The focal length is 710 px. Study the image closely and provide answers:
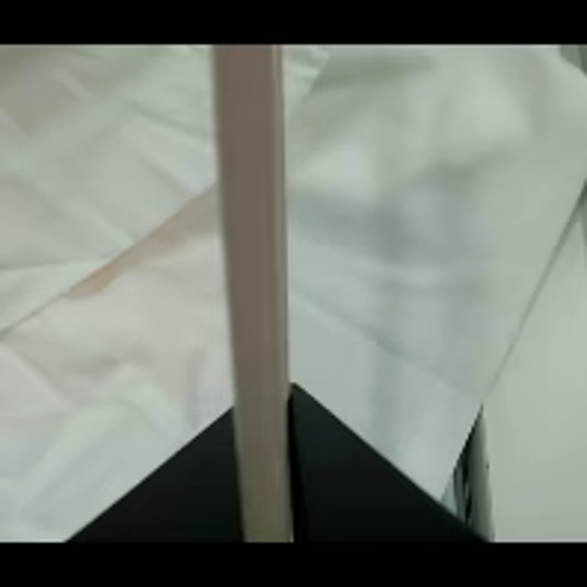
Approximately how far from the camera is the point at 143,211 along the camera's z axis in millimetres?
289

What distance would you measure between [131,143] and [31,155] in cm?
4.1

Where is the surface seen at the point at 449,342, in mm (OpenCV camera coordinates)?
(66, 21, 308)

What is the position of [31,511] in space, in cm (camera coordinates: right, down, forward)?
(-9.4, 7.8, 25.0)

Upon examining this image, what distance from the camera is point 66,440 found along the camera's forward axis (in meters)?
0.259

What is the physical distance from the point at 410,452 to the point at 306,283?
81 millimetres

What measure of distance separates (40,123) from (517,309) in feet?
0.717

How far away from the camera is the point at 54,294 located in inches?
10.68

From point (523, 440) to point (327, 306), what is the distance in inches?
3.97

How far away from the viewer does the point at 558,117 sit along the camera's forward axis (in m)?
0.343

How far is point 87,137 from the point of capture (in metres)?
0.290

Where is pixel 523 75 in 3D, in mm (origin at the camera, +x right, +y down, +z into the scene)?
(109, -103, 345)

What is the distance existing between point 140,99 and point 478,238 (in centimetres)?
16.0

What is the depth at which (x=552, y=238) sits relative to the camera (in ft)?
1.089

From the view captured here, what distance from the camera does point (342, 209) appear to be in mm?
311

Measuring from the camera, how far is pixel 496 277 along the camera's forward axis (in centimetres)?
32.1

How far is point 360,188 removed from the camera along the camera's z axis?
1.033 ft

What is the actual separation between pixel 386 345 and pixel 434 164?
8.8cm
